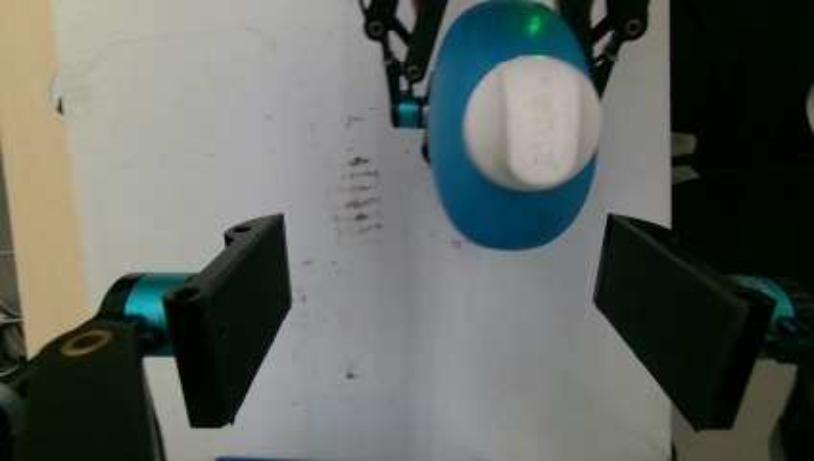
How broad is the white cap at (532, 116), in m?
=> about 0.032 m
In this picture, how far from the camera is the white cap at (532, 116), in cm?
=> about 9.3 cm
